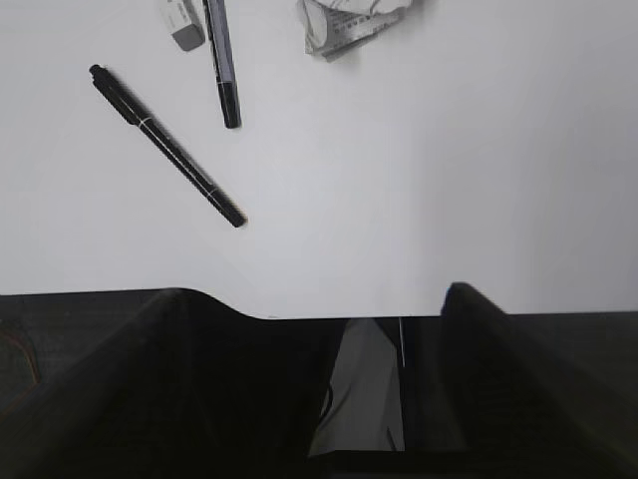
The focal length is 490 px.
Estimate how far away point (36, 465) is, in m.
0.06
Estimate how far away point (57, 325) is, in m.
1.29
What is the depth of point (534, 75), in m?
0.27
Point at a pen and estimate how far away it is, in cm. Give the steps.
Position in the image: (105, 82)
Edge pixels: (90, 69), (244, 223)
Apparent span = sqrt((244 - 90)**2 + (223 - 69)**2) = 218 px
Physical span ~ 13.6 cm
Distance from the camera = focal length * physical span / apparent span = 490 * 13.6 / 218 = 30.6 cm
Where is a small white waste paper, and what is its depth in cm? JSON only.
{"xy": [337, 25], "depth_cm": 28.1}
